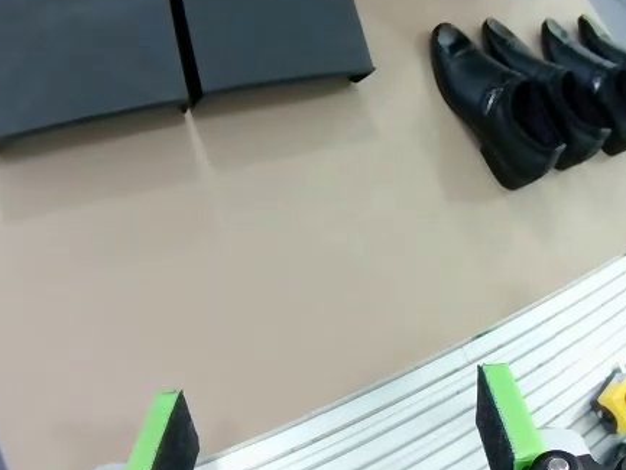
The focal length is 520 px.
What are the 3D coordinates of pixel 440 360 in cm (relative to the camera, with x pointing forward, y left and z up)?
(72.8, -18.3, -18.2)

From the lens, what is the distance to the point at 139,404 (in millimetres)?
470

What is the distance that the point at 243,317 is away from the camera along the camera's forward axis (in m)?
0.53

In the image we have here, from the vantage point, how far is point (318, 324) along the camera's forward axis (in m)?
0.55

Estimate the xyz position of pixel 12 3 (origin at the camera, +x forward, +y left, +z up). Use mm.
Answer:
(455, 320, 246)

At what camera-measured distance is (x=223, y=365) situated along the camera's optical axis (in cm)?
50.7

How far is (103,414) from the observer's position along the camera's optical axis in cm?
45.6

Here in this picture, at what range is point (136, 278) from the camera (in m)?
0.51

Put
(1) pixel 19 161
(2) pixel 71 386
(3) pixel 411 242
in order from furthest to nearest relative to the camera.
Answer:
1. (3) pixel 411 242
2. (1) pixel 19 161
3. (2) pixel 71 386

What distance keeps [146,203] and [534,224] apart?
19.93 inches

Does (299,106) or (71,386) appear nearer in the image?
(71,386)

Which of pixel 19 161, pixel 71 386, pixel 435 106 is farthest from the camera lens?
pixel 435 106

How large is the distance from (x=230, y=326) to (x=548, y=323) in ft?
1.83

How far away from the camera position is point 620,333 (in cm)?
85.0

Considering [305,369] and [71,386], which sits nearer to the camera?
[71,386]

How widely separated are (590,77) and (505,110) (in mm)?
261

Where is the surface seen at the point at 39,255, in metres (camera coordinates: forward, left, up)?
(0.486, 0.279, -0.020)

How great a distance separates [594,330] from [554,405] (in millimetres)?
172

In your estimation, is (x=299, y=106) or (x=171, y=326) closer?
(x=171, y=326)

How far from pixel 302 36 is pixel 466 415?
560 millimetres

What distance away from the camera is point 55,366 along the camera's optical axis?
457 mm

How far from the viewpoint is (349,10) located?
1.980 ft

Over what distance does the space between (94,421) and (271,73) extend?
40.6cm
